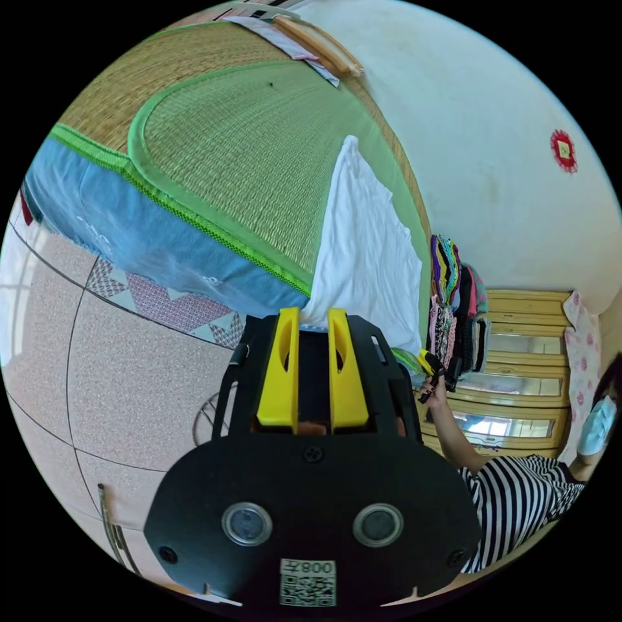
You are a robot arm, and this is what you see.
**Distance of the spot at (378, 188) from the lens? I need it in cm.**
Roughly 39.8 centimeters.

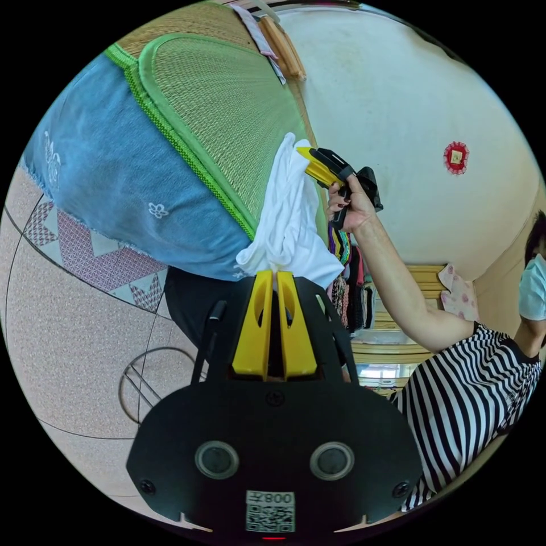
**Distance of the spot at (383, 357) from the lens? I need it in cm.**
Roughly 155.9 centimeters.

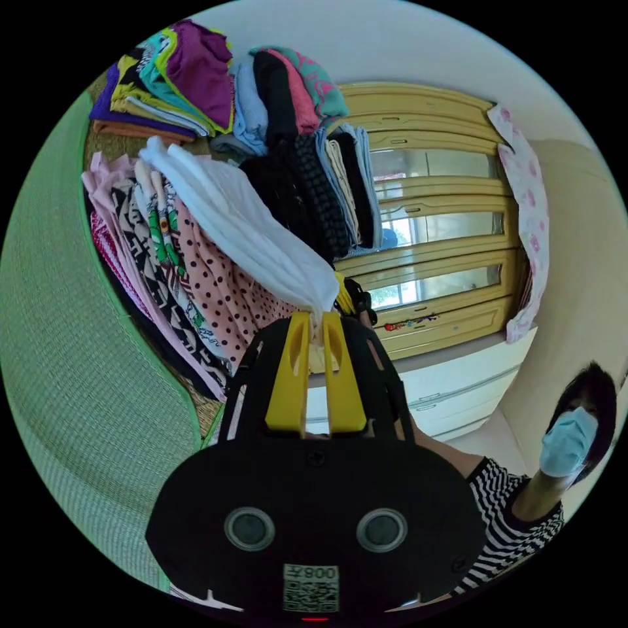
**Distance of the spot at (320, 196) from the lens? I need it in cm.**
Roughly 51.8 centimeters.

